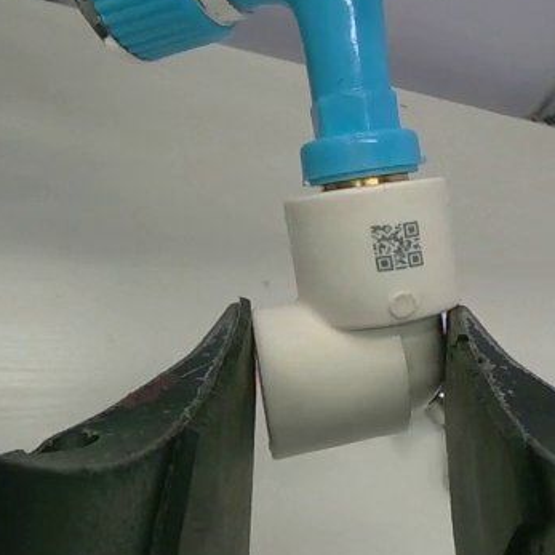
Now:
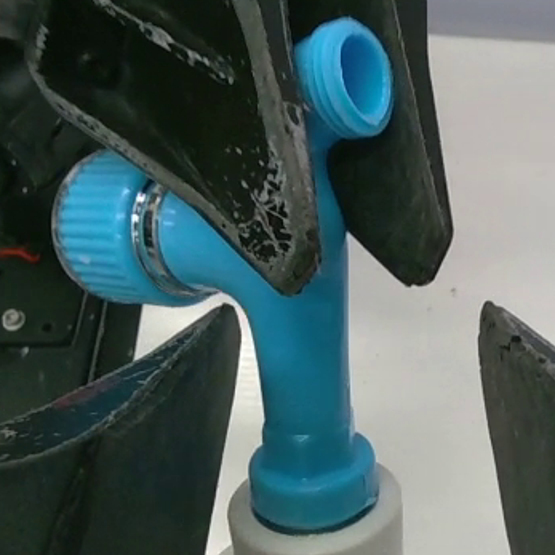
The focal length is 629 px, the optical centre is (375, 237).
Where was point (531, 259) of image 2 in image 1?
hidden
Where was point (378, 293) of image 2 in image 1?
[190, 279]
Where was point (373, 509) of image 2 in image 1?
moved
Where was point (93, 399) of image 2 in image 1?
on the gripper
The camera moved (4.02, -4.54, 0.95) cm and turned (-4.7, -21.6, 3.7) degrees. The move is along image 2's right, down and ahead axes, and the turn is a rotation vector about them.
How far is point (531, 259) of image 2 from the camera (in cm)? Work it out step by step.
In image 1: hidden, so can't triangulate
Depth by eye ≈ 48.5 cm
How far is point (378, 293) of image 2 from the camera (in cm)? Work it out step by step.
In image 1: (190, 279)
Lens distortion: small
Corrected for the turn = (190, 279) rotated by (4.7, 21.6, -3.7) degrees = (434, 230)
Shift in y = 230 - 293 = -63 px
Pixels from centre = 230 - 237 = -7 px
Depth = (focal length * move down - pixels from centre * move ahead) / shift = (629 * (-4.54) - (-7) * 0.95) / (-63) = (-2855.66 - (-6.65)) / (-63) = -2849.01 / (-63) = 45.2 cm
